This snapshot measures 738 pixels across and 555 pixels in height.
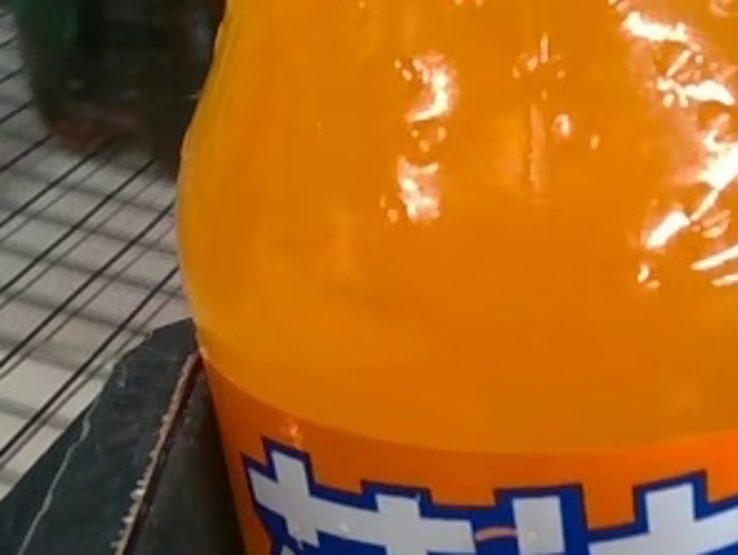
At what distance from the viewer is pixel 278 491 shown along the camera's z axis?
67 millimetres

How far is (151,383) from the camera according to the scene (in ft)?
0.25

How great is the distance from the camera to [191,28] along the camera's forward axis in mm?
221

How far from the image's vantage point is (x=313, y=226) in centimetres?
6.2

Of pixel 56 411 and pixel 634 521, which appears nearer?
pixel 634 521

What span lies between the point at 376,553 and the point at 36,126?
21.9 cm

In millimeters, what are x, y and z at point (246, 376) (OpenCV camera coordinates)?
(-8, 7, 67)

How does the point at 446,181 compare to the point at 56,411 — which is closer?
the point at 446,181

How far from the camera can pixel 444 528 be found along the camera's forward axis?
6.1 centimetres

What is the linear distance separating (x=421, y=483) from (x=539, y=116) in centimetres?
2.4

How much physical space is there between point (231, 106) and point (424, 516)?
1.19 inches

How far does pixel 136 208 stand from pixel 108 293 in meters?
0.03

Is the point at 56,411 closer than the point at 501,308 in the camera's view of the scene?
No

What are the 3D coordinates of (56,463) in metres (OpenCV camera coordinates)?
(-0.021, 0.013, 0.071)

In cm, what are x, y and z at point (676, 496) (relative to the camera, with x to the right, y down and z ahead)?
(1.9, 1.3, 5.9)

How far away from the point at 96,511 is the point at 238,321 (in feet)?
0.05

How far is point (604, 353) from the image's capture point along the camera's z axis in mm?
57

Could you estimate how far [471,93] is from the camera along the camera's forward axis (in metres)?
0.06

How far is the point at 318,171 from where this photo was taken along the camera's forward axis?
0.06 metres

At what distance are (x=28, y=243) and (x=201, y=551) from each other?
16.2 centimetres

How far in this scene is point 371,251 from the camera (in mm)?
60
